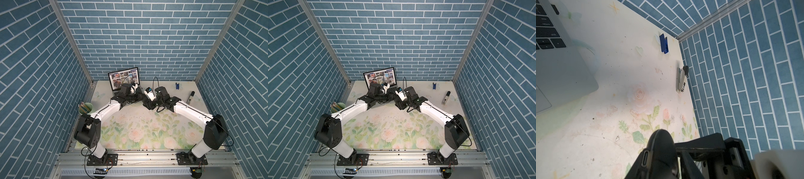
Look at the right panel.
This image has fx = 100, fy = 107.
How far is it from the fingertips to the receiver seen at (555, 9) in mm? No need to be exact. Tell me briefly. Answer: 327 mm away.
Lateral shift needed to align the end effector with the black mouse seen at (660, 154) in mm? No need to be exact. Tell me briefly. Answer: Probably 4 mm to the left.
